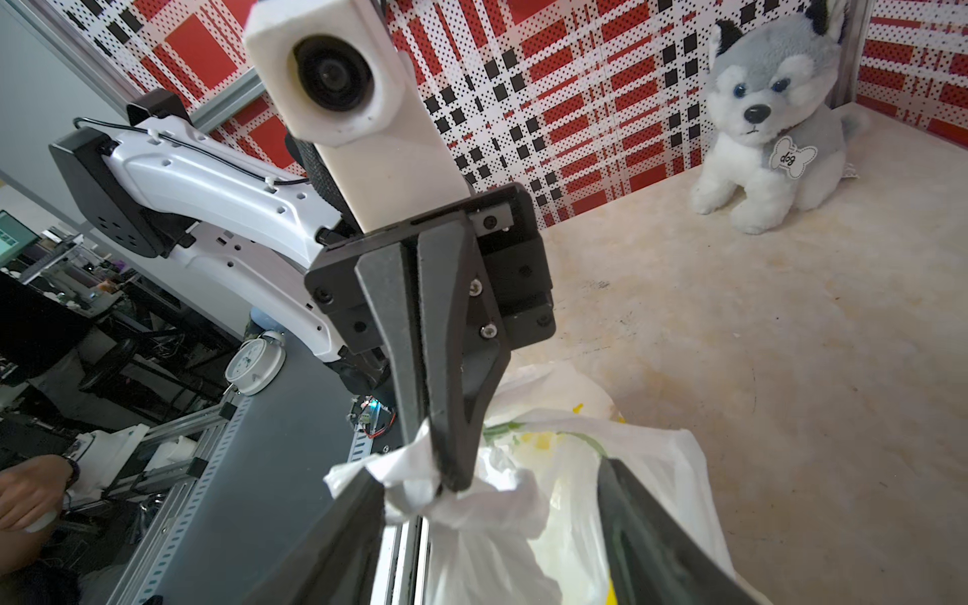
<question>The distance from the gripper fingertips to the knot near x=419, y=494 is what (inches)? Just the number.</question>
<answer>0.8</answer>
